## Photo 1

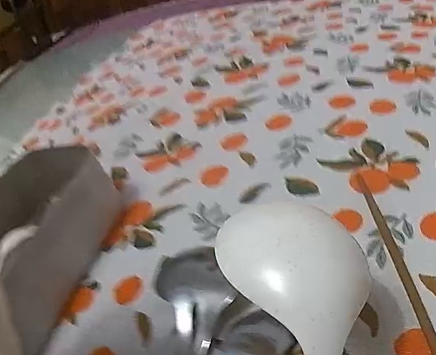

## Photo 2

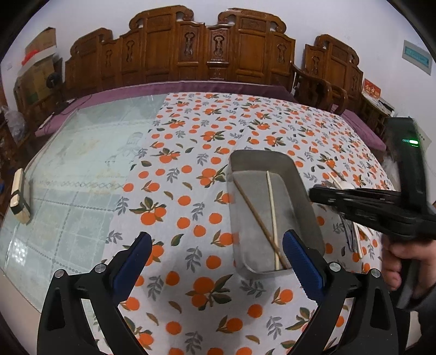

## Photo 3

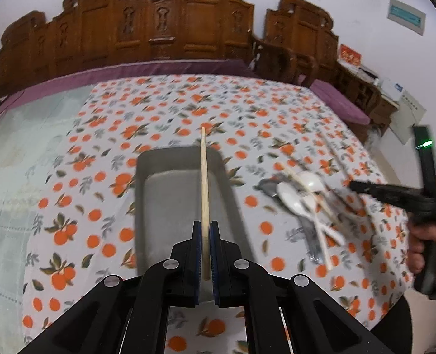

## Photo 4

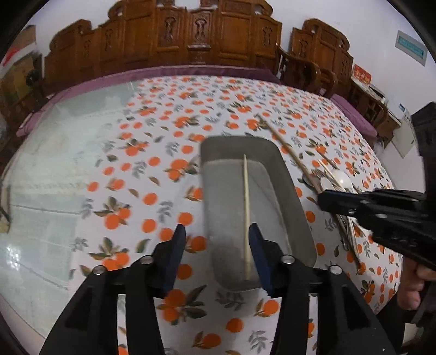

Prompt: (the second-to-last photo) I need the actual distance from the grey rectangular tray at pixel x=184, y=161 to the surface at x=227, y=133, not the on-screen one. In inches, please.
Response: roughly 5.7 inches

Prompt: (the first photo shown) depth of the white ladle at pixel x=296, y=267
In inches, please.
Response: roughly 4.7 inches

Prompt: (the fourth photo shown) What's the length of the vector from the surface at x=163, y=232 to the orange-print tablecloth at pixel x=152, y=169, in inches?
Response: roughly 4.4 inches

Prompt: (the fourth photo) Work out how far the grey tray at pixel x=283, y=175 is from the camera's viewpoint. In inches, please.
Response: roughly 9.2 inches

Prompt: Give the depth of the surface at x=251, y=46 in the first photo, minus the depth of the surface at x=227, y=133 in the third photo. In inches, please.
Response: 3.2 inches

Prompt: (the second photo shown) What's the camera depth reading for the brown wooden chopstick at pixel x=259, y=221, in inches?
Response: roughly 10.3 inches

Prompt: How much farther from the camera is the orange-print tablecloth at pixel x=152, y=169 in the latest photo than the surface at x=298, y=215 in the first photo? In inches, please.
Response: 5.1 inches

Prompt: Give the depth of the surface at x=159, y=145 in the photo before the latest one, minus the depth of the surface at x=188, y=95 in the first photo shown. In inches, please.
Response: -3.1 inches

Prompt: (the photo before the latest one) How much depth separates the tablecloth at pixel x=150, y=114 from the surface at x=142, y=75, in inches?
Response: roughly 16.5 inches

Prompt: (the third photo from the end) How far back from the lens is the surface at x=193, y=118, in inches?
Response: roughly 18.2 inches

